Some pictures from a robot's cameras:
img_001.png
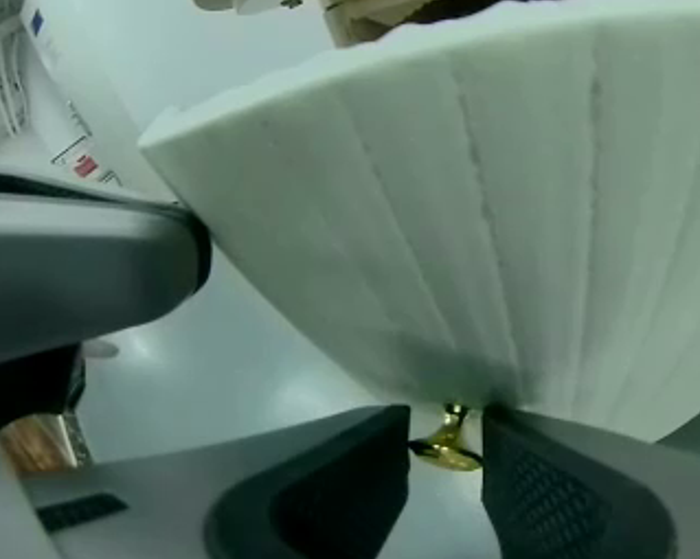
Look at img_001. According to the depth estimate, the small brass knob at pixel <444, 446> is 0.106 m from the camera.
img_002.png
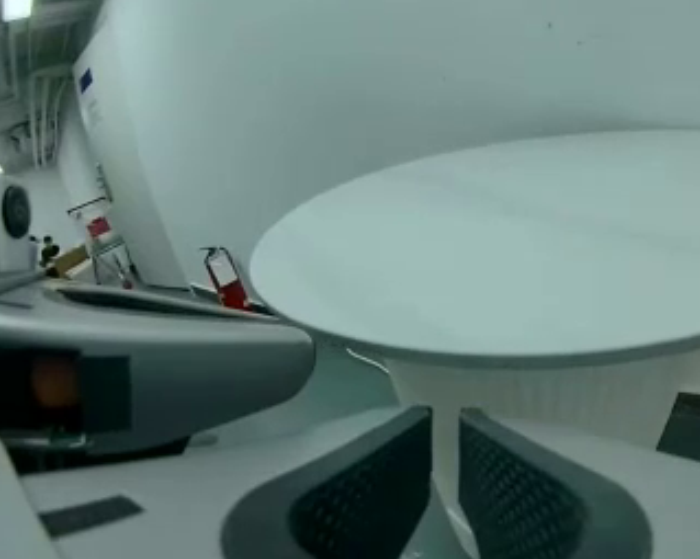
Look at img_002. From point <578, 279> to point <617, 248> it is 0.040 m.
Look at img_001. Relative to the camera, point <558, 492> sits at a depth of 0.062 m.
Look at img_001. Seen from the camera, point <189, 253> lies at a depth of 0.110 m.
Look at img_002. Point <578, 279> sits 0.127 m from the camera.
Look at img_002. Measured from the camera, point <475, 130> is 0.643 m away.
